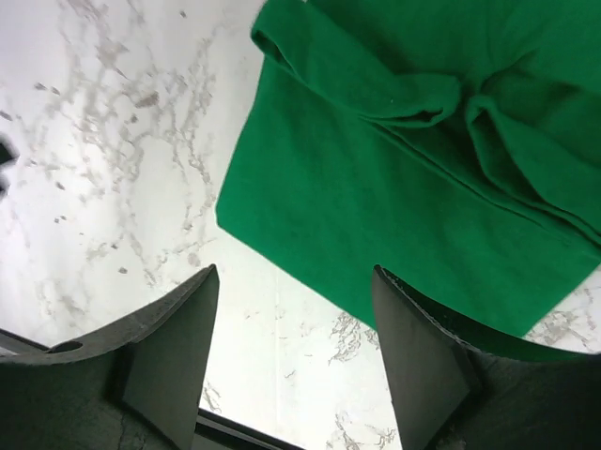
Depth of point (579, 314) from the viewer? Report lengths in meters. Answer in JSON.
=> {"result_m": 0.212}
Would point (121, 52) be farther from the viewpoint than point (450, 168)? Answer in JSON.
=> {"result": true}
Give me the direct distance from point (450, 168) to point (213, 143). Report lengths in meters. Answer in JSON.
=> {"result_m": 0.170}
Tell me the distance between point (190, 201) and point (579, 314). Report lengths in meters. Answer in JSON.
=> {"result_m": 0.278}
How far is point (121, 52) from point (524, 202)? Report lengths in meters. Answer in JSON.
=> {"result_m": 0.300}
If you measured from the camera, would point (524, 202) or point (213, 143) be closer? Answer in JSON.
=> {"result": "point (524, 202)"}
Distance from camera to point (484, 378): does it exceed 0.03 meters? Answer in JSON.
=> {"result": true}
